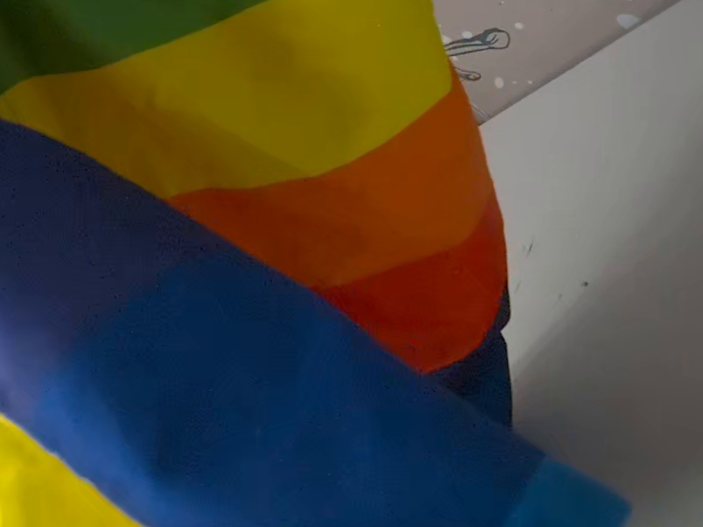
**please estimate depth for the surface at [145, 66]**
20.6 centimetres

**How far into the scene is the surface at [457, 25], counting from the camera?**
75.7 centimetres

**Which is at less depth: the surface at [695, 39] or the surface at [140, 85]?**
the surface at [140, 85]

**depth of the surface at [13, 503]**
17.1 centimetres

